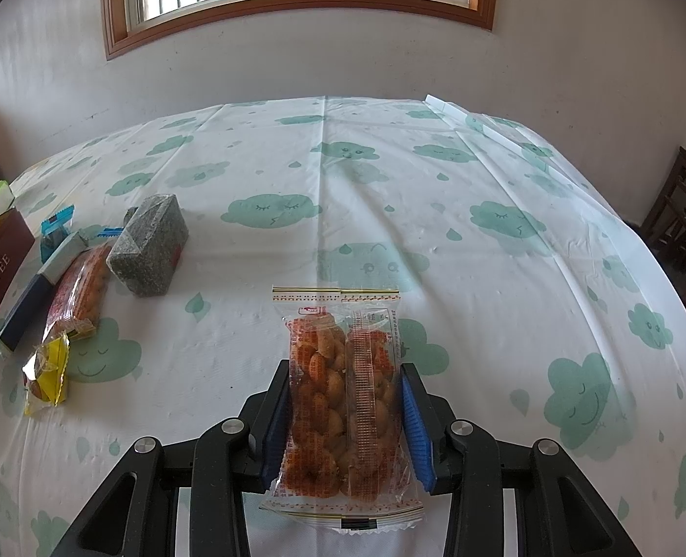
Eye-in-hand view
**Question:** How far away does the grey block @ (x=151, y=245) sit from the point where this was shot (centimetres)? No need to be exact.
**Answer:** about 14cm

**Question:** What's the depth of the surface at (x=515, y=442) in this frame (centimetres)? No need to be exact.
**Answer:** about 10cm

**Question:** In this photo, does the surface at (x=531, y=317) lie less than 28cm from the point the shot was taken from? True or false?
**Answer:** true

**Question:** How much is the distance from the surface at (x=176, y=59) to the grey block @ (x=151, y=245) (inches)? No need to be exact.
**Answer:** about 48in

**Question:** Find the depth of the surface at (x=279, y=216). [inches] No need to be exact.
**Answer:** about 8in

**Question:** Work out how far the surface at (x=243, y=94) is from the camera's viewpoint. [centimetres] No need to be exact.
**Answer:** about 95cm

